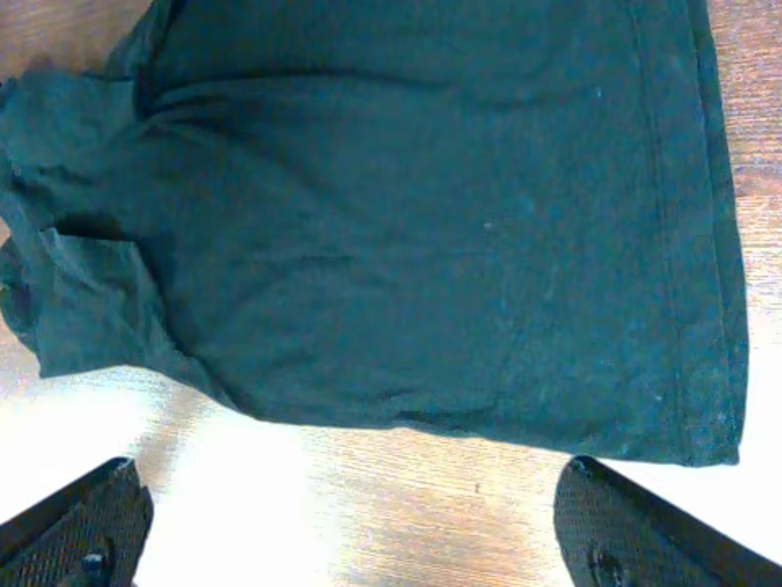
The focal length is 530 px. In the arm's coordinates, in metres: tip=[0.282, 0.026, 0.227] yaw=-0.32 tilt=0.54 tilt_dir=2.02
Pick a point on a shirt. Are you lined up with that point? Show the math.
Shirt: pixel (401, 212)
Where the gripper would land: (505, 334)
Gap right in the image: about -0.065 m
Gap up in the image: about 0.072 m
Image right, in the arm's axes = (cos(yaw), sin(yaw)) = (cos(-0.32), sin(-0.32)) = (0.949, -0.315)
Image up, in the arm's axes = (-sin(yaw), cos(yaw)) = (0.315, 0.949)
Move = gap right * image right + gap up * image up = -0.065 * (0.949, -0.315) + 0.072 * (0.315, 0.949) = (-0.039, 0.089) m
Target = tip + move = (0.282, 0.026) + (-0.039, 0.089) = (0.243, 0.115) m
Distance to move = sqrt((-0.039)^2 + 0.089^2) = 0.097 m
Lined up (within 0.02 m)? 0.097 >= 0.02, so no
